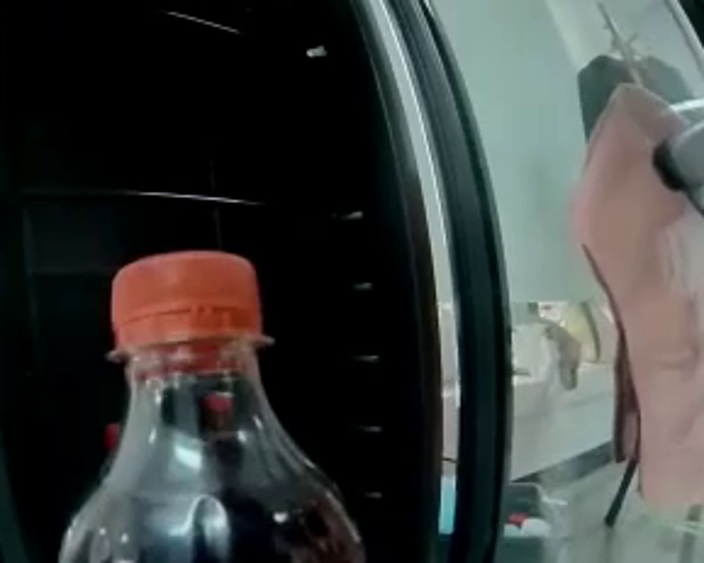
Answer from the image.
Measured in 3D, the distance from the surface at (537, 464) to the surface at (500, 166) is 111.3 cm.
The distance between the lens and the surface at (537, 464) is 104.7 cm.
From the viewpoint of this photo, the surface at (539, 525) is 43.1 cm away.
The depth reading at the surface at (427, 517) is 32.2 cm.
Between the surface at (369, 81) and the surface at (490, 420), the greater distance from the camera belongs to the surface at (369, 81).
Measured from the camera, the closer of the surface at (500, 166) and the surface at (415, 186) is the surface at (415, 186).
